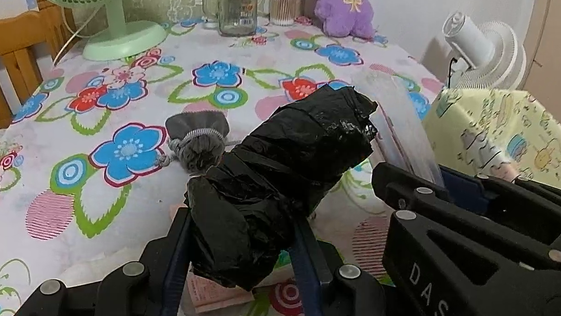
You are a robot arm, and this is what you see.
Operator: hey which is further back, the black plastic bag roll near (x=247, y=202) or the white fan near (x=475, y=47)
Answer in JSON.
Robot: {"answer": "white fan"}
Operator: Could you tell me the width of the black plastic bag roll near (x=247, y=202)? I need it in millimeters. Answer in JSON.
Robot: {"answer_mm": 43}
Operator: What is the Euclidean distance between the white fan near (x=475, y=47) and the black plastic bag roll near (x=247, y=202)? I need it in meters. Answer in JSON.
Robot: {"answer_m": 0.813}
